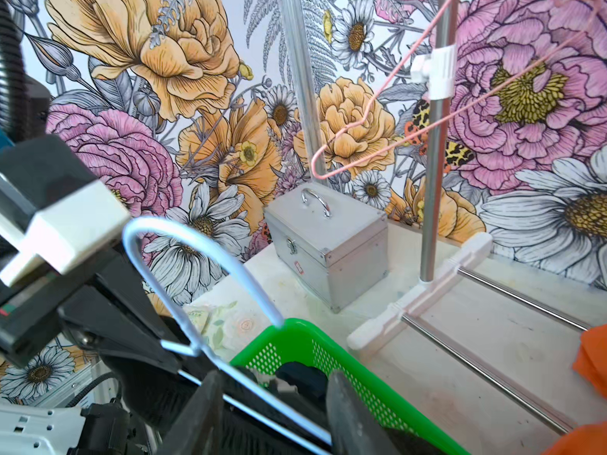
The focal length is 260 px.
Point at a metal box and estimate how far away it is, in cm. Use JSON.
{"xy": [328, 232], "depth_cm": 50.5}
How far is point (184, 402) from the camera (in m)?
0.227
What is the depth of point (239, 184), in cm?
72.8
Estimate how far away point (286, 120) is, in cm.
75.6
